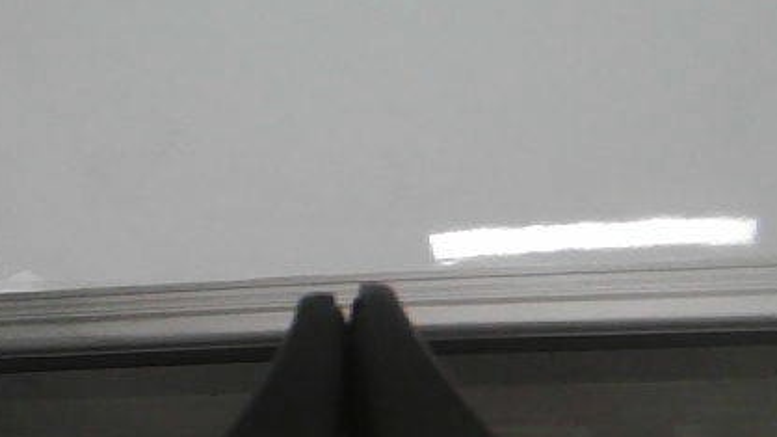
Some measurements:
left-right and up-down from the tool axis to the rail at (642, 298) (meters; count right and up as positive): [+0.09, -0.08]
